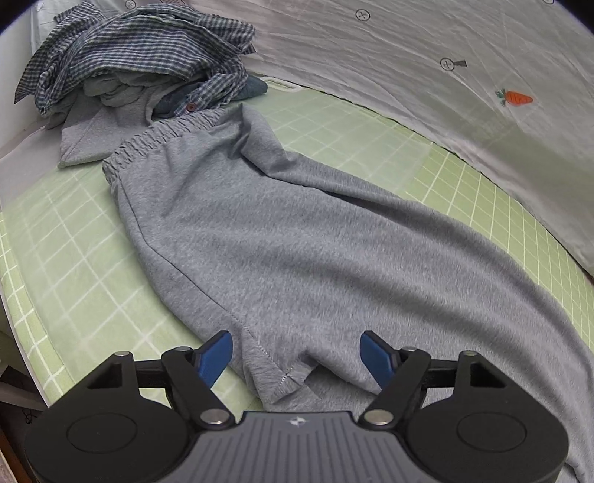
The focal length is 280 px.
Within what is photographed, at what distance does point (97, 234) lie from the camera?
0.753 ft

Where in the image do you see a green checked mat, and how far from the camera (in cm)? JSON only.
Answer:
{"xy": [67, 268], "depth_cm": 20.4}

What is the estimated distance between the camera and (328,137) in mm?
375

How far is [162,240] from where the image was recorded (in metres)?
0.22

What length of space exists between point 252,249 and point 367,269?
0.316 feet

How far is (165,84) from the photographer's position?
0.32 metres

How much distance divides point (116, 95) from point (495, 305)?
0.58m

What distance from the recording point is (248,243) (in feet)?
0.75

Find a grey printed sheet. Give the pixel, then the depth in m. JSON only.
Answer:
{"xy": [427, 74], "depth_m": 0.383}

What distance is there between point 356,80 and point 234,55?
257mm

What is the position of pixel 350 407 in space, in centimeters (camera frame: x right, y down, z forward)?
(4.0, 9.9, 18.3)

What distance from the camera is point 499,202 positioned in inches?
15.21

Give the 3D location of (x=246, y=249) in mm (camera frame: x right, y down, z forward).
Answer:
(-41, -17, 226)

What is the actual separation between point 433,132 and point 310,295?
0.46 meters

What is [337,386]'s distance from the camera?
190mm

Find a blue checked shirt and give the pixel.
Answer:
[141,52]

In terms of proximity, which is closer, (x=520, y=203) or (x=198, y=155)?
(x=198, y=155)

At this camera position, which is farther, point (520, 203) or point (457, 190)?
point (520, 203)

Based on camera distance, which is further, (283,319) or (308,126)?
(308,126)

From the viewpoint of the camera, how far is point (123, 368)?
7.7 cm
